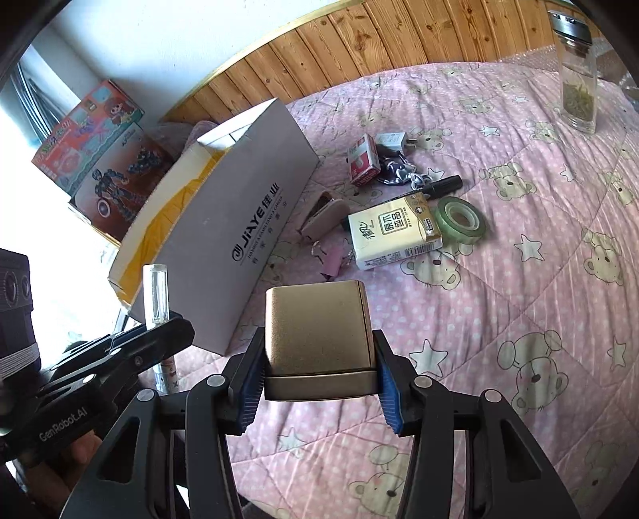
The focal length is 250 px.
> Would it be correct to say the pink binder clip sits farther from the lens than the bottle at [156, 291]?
Yes
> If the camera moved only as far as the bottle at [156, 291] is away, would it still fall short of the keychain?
Yes
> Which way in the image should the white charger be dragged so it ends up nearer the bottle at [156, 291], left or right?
Left
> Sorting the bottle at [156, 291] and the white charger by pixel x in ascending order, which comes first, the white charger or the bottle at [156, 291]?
The bottle
